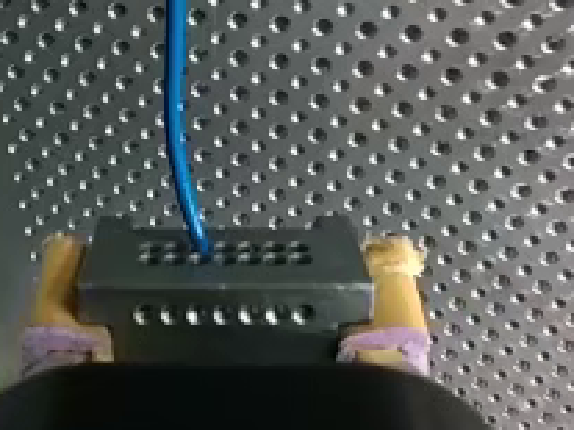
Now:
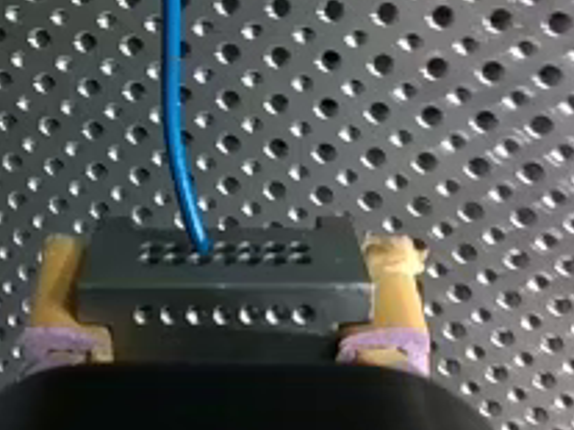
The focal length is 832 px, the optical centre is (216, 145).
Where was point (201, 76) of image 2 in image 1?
out of view
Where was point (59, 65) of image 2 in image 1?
out of view
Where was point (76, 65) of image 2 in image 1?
out of view
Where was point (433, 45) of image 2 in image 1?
out of view
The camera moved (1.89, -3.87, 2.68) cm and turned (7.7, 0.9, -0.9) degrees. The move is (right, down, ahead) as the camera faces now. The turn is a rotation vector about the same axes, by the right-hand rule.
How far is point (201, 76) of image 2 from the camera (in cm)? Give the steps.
In image 1: out of view, so can't triangulate
Estimated depth ~ 33.2 cm
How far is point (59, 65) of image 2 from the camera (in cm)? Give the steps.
In image 1: out of view, so can't triangulate
Estimated depth ~ 34.2 cm
